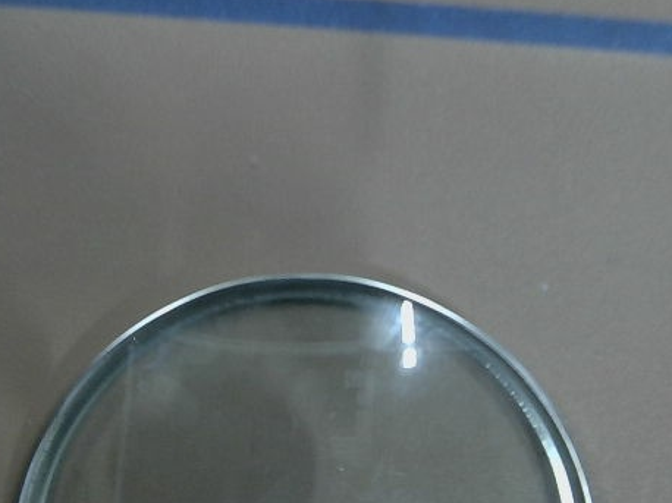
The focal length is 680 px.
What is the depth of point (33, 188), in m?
0.207
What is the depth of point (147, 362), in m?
0.207
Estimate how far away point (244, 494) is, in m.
0.209
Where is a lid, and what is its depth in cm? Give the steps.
Position in the image: (305, 415)
Opposite edges: (47, 426), (562, 426)
Span in pixels = 562 − 47 = 515 px
Physical span ≈ 15.6 cm
Depth = focal length × physical span ÷ span in pixels = 680 × 15.6 ÷ 515 = 20.6 cm
